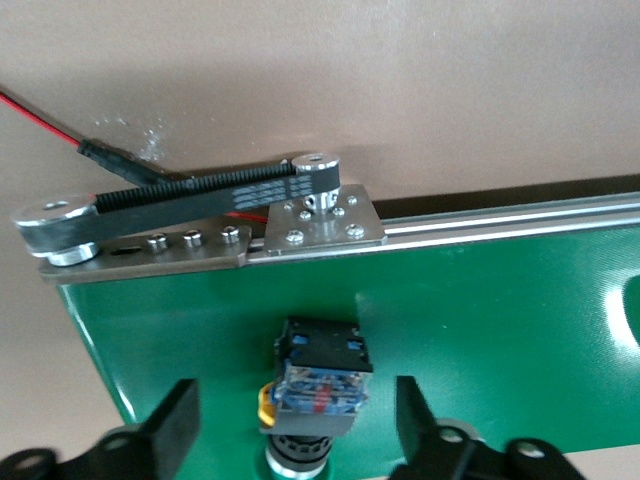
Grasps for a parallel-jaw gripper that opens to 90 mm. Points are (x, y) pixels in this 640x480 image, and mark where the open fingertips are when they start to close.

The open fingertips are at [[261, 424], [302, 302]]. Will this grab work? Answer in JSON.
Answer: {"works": true}

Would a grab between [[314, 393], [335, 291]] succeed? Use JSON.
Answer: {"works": false, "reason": "finger_hits_object"}

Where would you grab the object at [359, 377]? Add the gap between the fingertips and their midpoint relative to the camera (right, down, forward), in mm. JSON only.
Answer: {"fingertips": [[245, 361], [376, 385]], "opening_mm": 60, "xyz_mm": [-4, 57, 170]}

